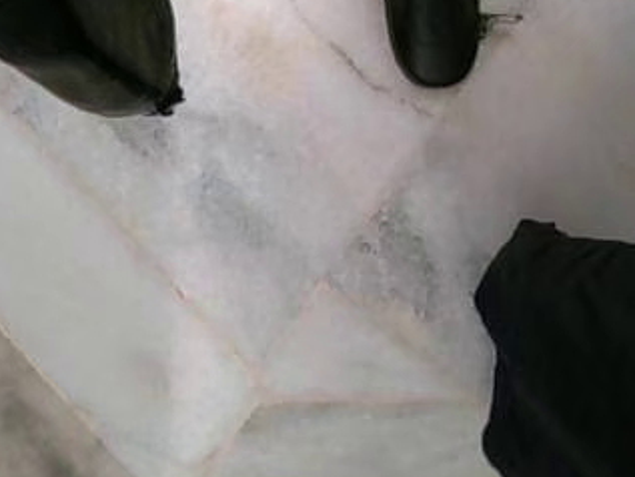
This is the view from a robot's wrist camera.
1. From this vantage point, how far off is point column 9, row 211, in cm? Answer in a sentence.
In camera coordinates, point column 9, row 211 has a depth of 60.7 centimetres.
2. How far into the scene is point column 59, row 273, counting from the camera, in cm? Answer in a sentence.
Relative to the camera, point column 59, row 273 sits at a depth of 61.0 centimetres.
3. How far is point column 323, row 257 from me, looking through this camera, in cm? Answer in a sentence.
Looking through the camera, point column 323, row 257 is about 59.6 centimetres away.
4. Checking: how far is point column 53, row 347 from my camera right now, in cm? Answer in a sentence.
In this image, the depth of point column 53, row 347 is roughly 61.6 centimetres.
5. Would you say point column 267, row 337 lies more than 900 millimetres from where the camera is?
nope
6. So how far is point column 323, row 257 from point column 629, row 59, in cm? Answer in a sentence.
The direct distance between point column 323, row 257 and point column 629, row 59 works out to 27.1 centimetres.
